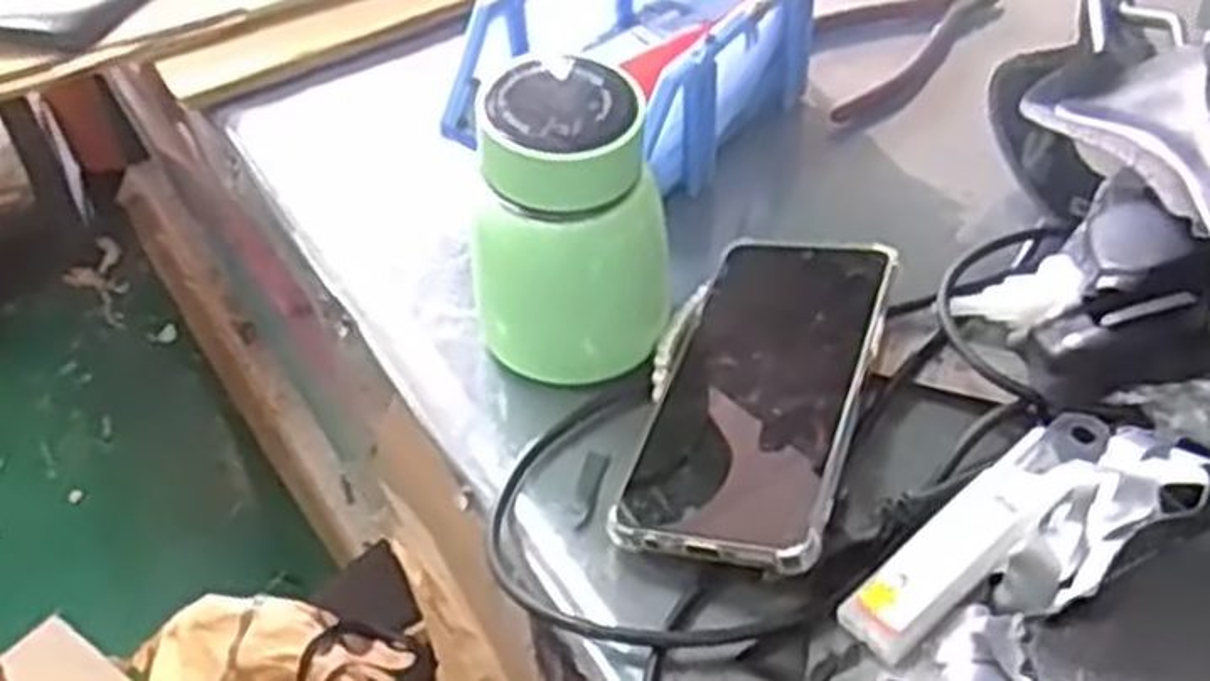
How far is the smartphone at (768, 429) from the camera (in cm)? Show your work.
Opposite edges: (794, 242), (704, 560)
Physical span parallel to the image plane ~ 12.8 cm
Span in the image = sqrt((794 - 704)**2 + (560 - 242)**2) = 330 px
Focal length ~ 1240 px
Depth = focal length * physical span / span in the image = 1240 * 12.8 / 330 = 48.1 cm
